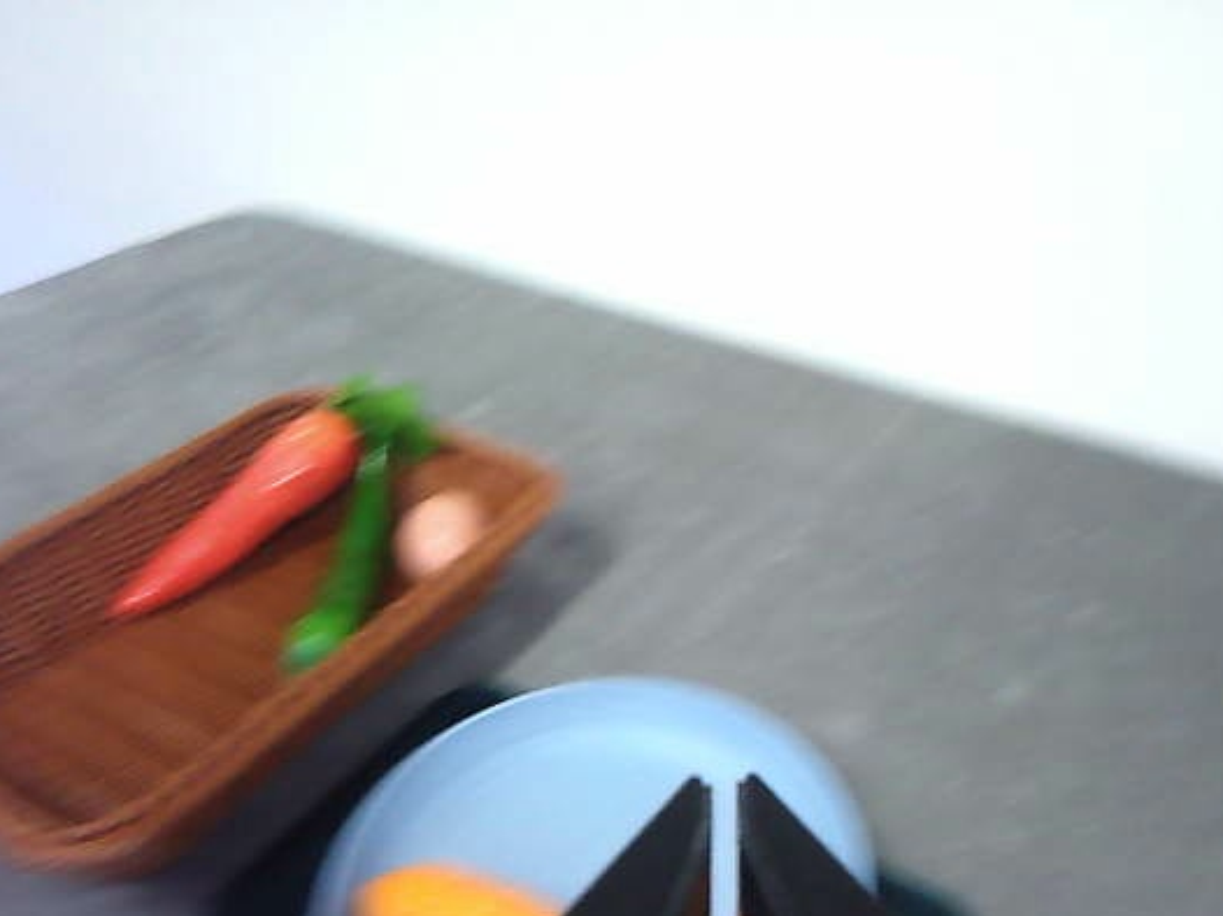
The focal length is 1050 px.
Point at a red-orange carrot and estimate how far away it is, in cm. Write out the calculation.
Location: (310, 454)
Endpoints: (110, 613), (353, 424)
Apparent size = √((353 - 110)² + (613 - 424)²) = 308 px
True size ≈ 15.3 cm
Distance = focal length × true size / apparent size = 1050 × 15.3 / 308 = 52.2 cm
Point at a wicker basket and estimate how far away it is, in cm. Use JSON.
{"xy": [112, 738], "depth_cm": 46.5}
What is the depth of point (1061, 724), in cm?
52.2
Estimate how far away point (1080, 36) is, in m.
0.62
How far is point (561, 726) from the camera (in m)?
0.47
